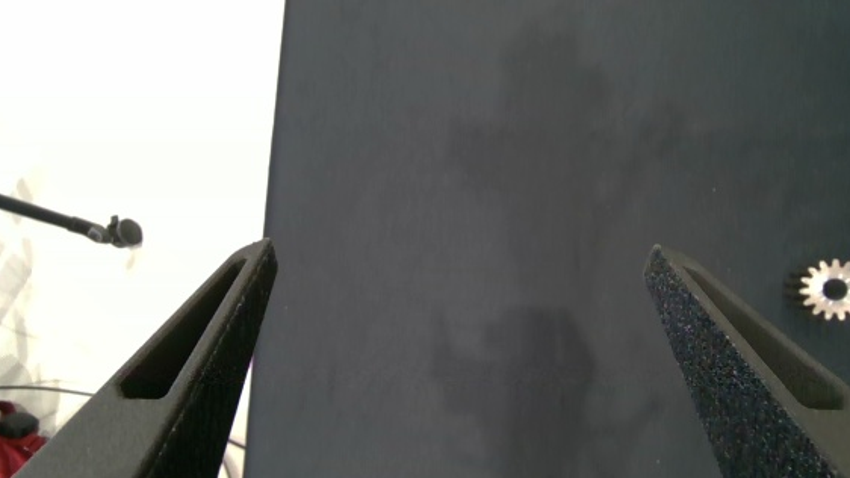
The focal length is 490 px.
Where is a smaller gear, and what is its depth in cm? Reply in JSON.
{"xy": [835, 294], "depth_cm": 34.1}
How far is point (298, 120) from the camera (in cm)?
45.9
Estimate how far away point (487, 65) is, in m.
0.421
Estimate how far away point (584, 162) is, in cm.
40.0
